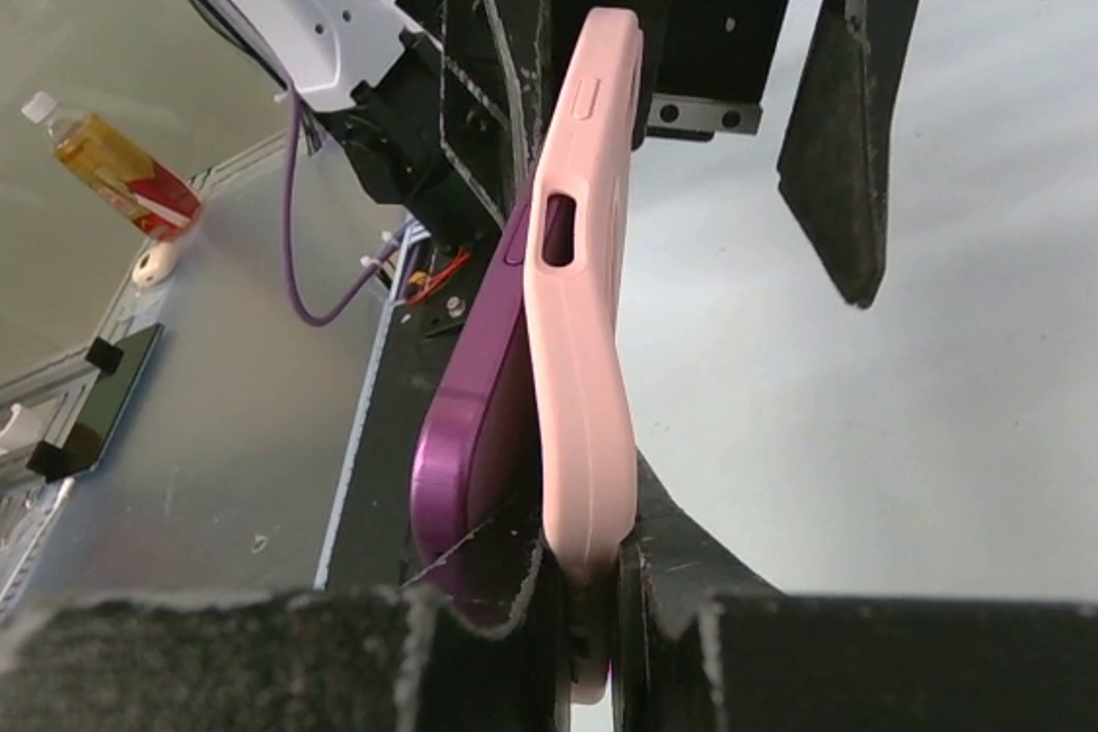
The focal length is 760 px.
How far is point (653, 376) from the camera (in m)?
0.417
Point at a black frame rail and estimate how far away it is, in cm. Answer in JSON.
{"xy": [366, 477], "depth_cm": 47.5}
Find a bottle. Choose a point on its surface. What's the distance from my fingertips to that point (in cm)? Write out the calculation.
Where the fingertips would meet: pixel (592, 451), depth ≈ 14.9 cm
Bottle: pixel (102, 154), depth ≈ 79.9 cm
Forward = object depth − fingertip depth = 79.9 − 14.9 = 65.0 cm
Right of the fingertips ≈ -52.5 cm
Down from the fingertips ≈ -23.9 cm
Distance = √(forward² + right² + down²) = √(65.0² + (-52.5)² + (-23.9)²) = 86.9 cm
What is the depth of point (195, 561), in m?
0.515
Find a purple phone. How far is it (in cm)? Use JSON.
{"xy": [464, 458], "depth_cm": 10.2}
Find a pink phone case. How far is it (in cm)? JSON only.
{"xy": [583, 324], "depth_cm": 10.5}
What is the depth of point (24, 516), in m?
0.669
